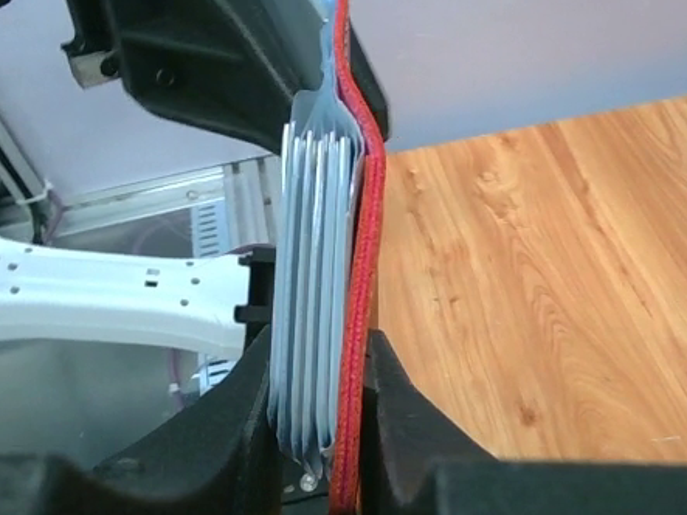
(1) The pale blue-grey sleeves at pixel (x=312, y=278) is how far from the camera?
Solution: 110 mm
(2) Looking at this photo, would you say the spot at pixel (x=455, y=3) is nearer to the camera than the spot at pixel (x=520, y=408)?
Solution: Nope
(3) Pick the nearer of the spot at pixel (x=545, y=340) and the spot at pixel (x=410, y=172).
Solution: The spot at pixel (x=545, y=340)
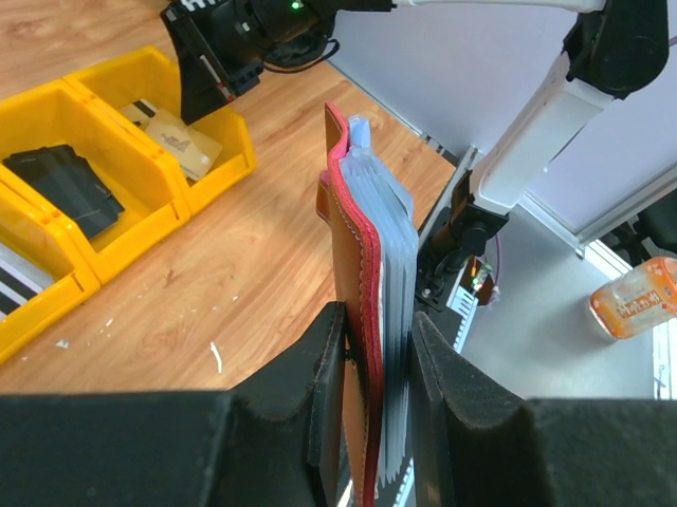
(4) The spot at pixel (x=160, y=160) is how far from the camera?
Solution: 485 mm
(5) Looking at this photo, would you say the spot at pixel (x=49, y=161) is nearer to the camera than the dark red leather-look card holder at pixel (x=348, y=265)?
Solution: Nope
(6) Pick the nearer of the spot at pixel (x=424, y=262) and the spot at pixel (x=149, y=133).
Solution: The spot at pixel (x=149, y=133)
